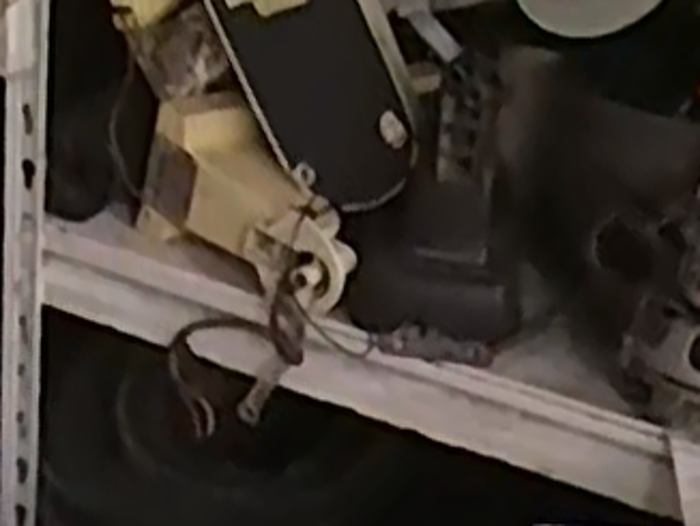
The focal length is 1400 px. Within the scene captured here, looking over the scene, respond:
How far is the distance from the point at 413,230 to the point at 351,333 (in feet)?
0.25

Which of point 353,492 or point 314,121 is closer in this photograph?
point 314,121

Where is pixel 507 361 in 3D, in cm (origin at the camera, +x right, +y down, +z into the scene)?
(9.6, 6.0, 84.8)

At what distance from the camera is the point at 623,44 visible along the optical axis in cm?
94.3

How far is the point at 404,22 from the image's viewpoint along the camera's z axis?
1065mm

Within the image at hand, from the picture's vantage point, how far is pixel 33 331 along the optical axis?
97.5 cm

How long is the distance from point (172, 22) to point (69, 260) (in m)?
0.17

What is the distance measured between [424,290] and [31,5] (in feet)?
0.98

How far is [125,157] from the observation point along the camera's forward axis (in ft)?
3.00

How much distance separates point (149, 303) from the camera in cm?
94.9

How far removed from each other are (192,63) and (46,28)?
0.11m

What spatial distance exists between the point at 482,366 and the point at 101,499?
0.37m

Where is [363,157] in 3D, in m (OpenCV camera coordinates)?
(0.009, -0.066, 0.877)

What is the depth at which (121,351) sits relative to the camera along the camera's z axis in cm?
101.2

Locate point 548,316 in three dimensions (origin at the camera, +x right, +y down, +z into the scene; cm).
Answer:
(12.5, 3.4, 87.5)

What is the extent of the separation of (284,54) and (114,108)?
116 millimetres

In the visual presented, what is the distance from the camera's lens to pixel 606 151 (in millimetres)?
968

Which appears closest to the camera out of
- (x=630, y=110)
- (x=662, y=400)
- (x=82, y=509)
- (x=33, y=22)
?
(x=662, y=400)

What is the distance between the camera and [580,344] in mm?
882

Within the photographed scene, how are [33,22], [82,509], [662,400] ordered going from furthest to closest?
[82,509]
[33,22]
[662,400]

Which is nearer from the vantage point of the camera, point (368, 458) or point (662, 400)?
point (662, 400)

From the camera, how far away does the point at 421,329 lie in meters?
0.85

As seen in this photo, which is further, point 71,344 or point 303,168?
point 71,344
